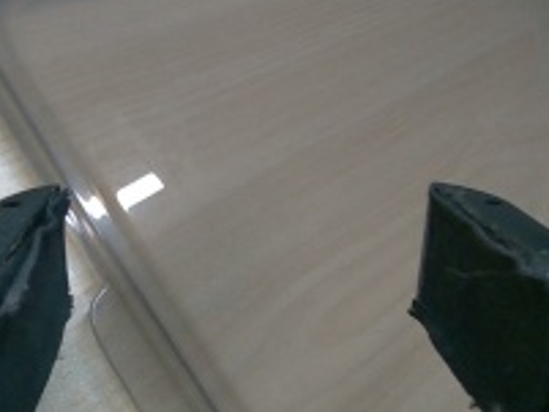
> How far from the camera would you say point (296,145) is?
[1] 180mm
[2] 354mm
1
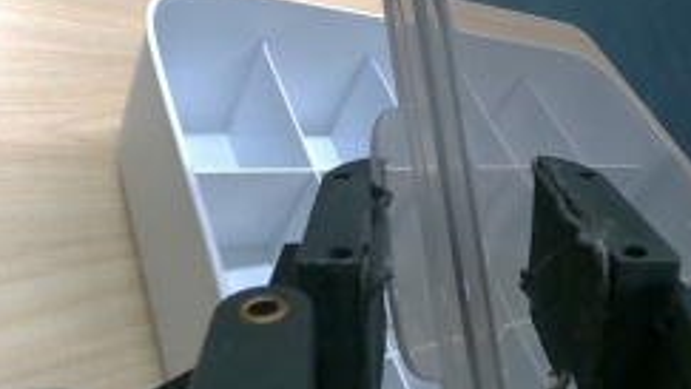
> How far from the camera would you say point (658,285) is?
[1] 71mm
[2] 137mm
1
